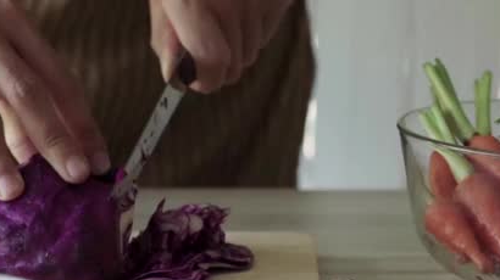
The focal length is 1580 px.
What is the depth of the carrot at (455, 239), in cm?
122.0
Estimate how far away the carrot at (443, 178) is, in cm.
123.6
